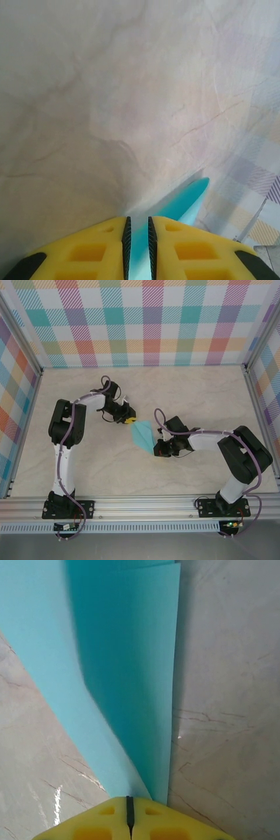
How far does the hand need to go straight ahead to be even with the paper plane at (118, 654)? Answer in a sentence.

The remaining forward travel before the fingers are even with the paper plane at (118, 654) is 0.01 m.

